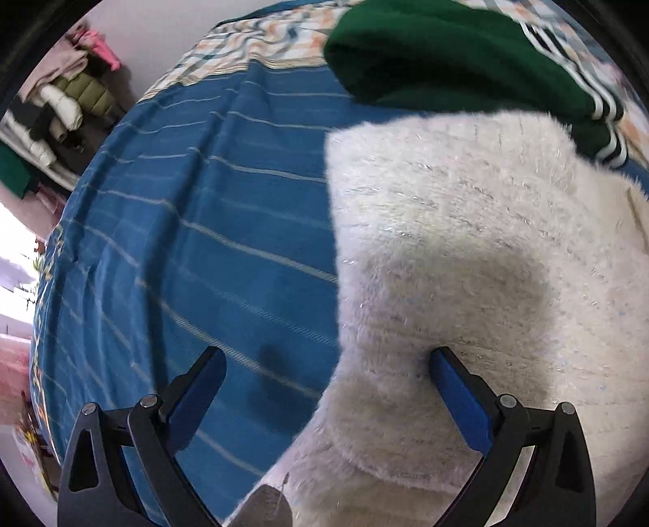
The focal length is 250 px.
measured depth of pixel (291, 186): 18.3 centimeters
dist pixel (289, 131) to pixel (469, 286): 20.6 centimeters
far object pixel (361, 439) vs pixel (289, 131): pixel (289, 131)
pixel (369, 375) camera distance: 11.2 centimeters
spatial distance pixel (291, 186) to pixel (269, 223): 3.5 centimeters
